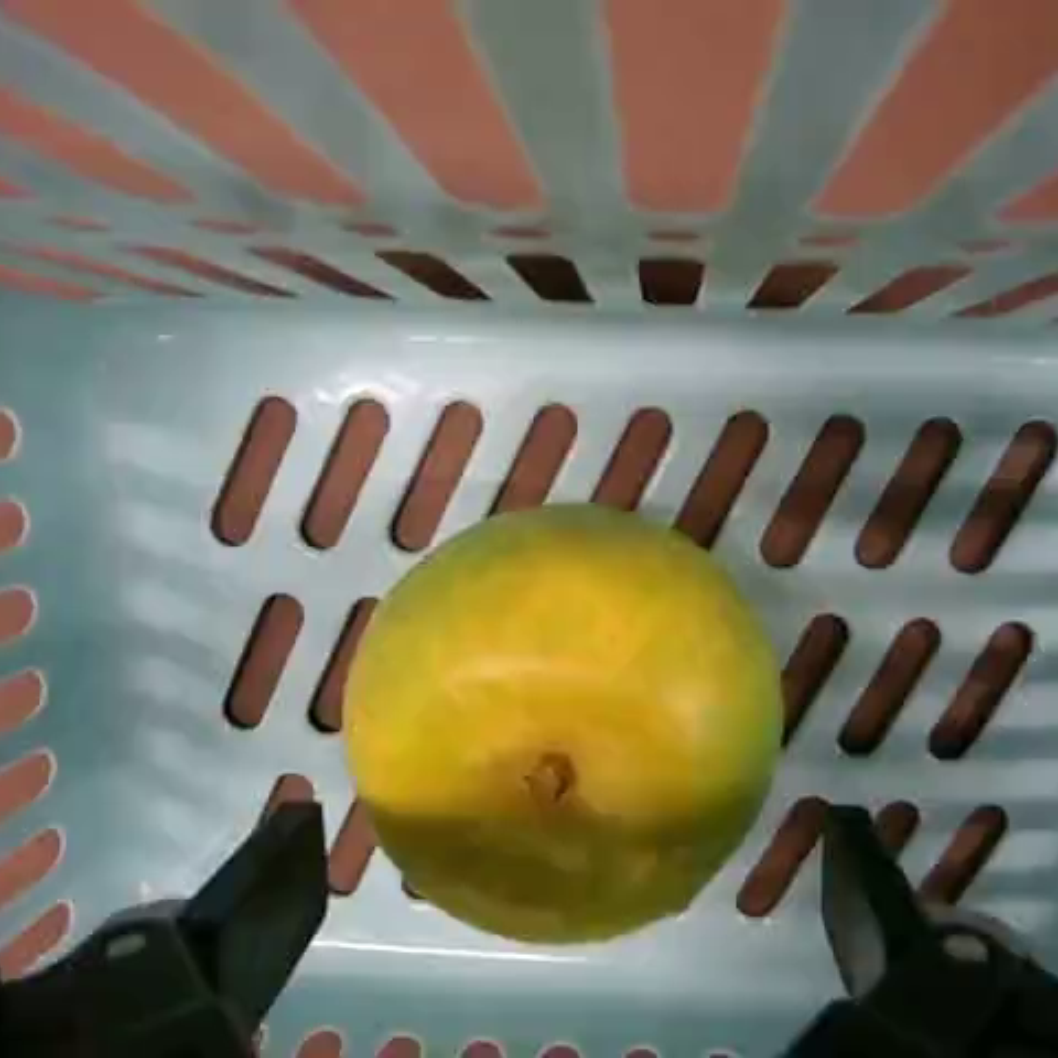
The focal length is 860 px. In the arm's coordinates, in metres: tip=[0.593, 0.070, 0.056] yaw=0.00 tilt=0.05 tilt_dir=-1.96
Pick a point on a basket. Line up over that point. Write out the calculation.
Basket: pixel (997, 413)
Spot straight below the gripper: (580, 818)
Gap right in the image ≈ 0.091 m
Gap up in the image ≈ 0.071 m
Image right, in the arm's axes = (cos(yaw), sin(yaw)) = (cos(0.00), sin(0.00)) = (1.000, 0.000)
Image up, in the arm's axes = (-sin(yaw), cos(yaw)) = (0.000, 1.000)
Move = gap right · image right + gap up · image up = 0.091 · (1.000, 0.000) + 0.071 · (0.000, 1.000) = (0.091, 0.071) m
Target = tip + move = (0.593, 0.070) + (0.091, 0.071) = (0.684, 0.141) m
Length of the move = √(0.091² + 0.071²) = 0.115 m
Lined up to begin with (within 0.02 m)? 0.115 ≥ 0.02, so no
